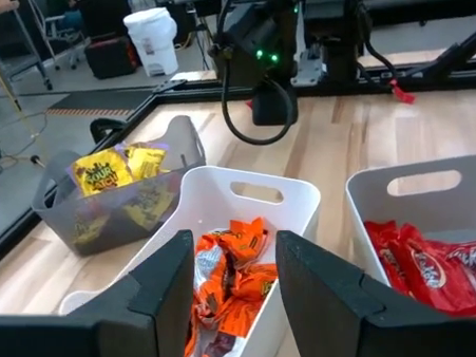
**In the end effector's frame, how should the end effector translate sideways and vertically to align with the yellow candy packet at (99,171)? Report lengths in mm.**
left: 139 mm, then down: 71 mm

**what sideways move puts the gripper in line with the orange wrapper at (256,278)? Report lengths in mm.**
right: 32 mm

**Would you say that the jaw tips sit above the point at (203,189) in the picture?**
no

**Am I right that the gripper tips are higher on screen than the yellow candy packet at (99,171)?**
no

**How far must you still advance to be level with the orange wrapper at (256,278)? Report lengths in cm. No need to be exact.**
14 cm

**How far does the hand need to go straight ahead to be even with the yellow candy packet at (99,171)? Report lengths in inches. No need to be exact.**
12 in

